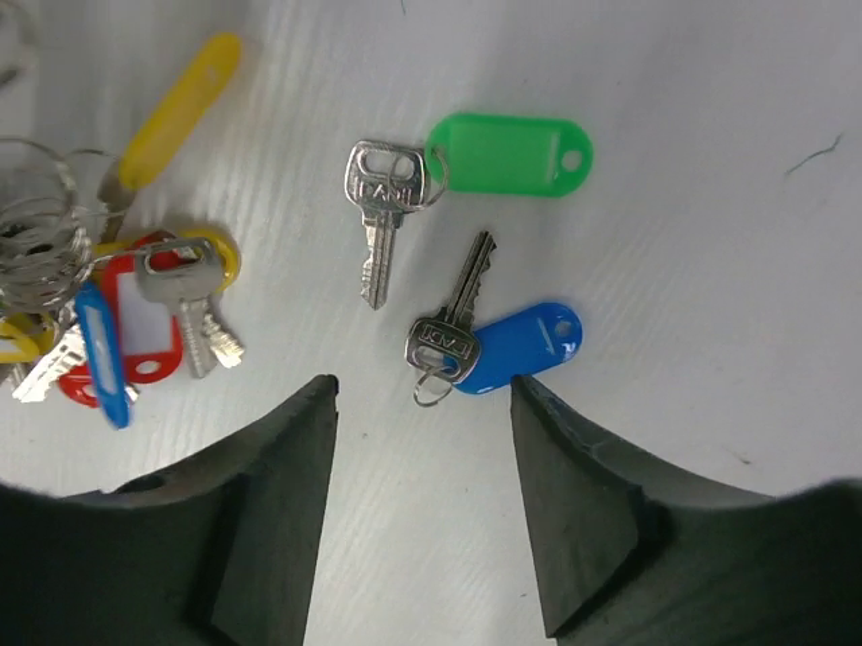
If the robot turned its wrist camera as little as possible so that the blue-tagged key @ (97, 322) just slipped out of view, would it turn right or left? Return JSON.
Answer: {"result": "right"}
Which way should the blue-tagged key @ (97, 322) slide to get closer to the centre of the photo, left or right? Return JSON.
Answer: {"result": "right"}
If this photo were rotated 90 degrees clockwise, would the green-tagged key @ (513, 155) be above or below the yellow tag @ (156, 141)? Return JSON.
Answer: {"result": "below"}
